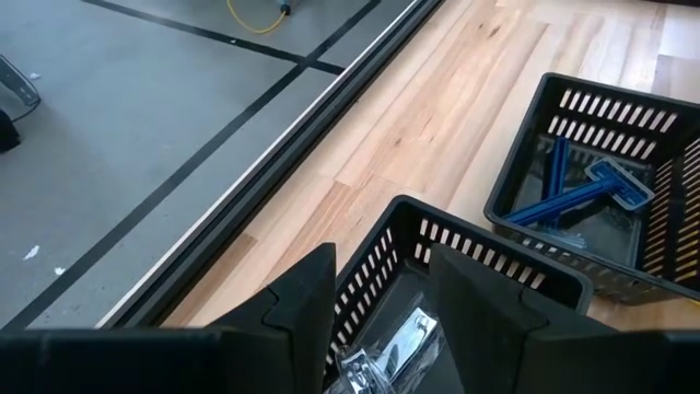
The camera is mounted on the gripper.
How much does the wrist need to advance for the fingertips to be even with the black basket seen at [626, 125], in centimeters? 17.6
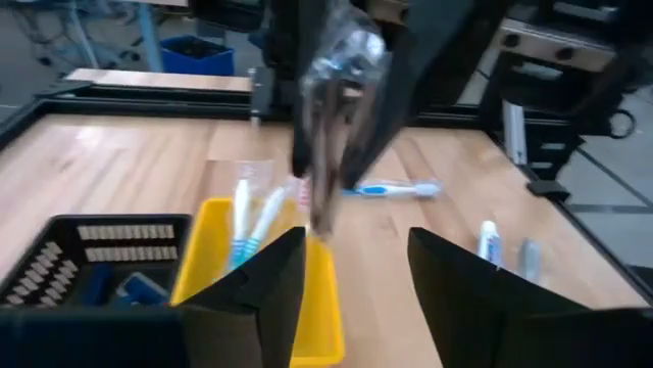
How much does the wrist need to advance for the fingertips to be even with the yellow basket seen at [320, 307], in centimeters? 12.4
